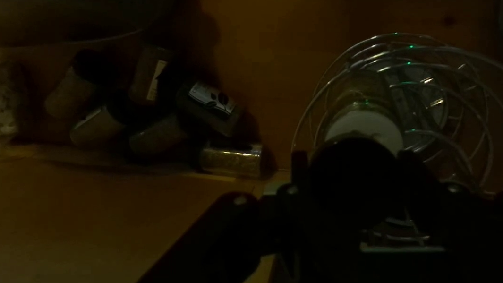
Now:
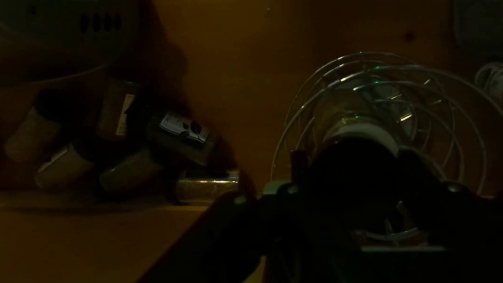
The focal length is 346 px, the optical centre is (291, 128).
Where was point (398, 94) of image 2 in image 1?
[430, 78]
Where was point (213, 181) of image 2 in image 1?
[236, 153]
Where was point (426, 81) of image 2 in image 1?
[461, 66]
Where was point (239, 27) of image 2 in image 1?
[273, 0]
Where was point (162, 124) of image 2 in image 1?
[190, 92]
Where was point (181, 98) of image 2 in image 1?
[210, 68]
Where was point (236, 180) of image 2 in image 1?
[259, 154]
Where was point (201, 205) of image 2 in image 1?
[223, 175]
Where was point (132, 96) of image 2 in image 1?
[163, 63]
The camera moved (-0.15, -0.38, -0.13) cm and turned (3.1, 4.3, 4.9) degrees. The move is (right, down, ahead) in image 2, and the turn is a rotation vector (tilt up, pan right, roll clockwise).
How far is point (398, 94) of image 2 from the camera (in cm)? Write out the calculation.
Match in image 1: (430, 78)
Lens distortion: small
Corrected for the turn = (430, 78) rotated by (-3.1, -4.3, -4.9) degrees = (396, 88)
Shift in y = 88 − 94 = -6 px, too small to triangulate
Depth by eye ≈ 38.6 cm
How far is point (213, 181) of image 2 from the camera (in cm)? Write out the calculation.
Match in image 1: (236, 153)
Lens distortion: small
Corrected for the turn = (236, 153) rotated by (-3.1, -4.3, -4.9) degrees = (212, 178)
Shift in y = 178 − 181 = -3 px, too small to triangulate
Depth by eye ≈ 41.5 cm
